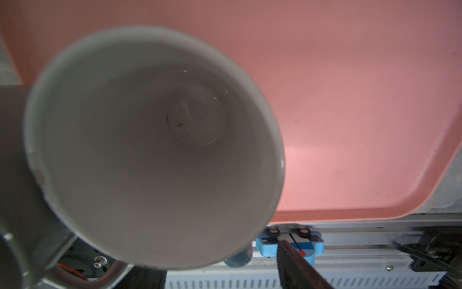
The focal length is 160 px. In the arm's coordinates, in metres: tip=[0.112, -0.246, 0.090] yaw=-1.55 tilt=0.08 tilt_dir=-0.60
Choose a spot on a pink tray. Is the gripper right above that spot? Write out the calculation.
Pink tray: pixel (312, 160)
Going straight down, the gripper lands at: (221, 169)
Offset right in the picture ≈ 0.095 m
Offset up in the picture ≈ 0.009 m
Picture right, in the arm's axes = (cos(yaw), sin(yaw)) = (cos(-1.55), sin(-1.55)) = (0.021, -1.000)
Picture up, in the arm's axes = (-sin(yaw), cos(yaw)) = (1.000, 0.021)
Move = offset right · picture right + offset up · picture up = 0.095 · (0.021, -1.000) + 0.009 · (1.000, 0.021) = (0.011, -0.095) m
Goal = tip + move = (0.112, -0.246) + (0.011, -0.095) = (0.123, -0.341) m
Distance to move = √(0.011² + (-0.095)²) = 0.096 m
Lined up (within 0.02 m)? 0.096 ≥ 0.02, so no
